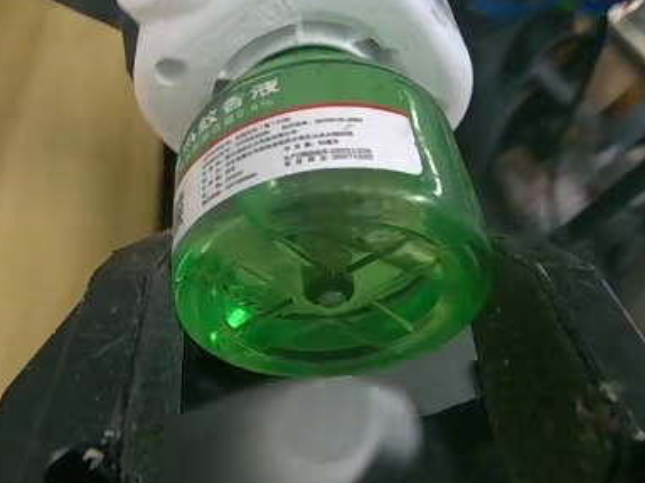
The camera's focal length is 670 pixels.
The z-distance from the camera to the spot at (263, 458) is 40.3 centimetres.
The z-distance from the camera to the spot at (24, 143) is 43.5 centimetres.
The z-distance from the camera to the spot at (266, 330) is 9.3 centimetres.
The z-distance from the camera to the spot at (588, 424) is 6.6 centimetres.
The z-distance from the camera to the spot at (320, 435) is 39.4 centimetres.
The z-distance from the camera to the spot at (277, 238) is 7.9 centimetres.
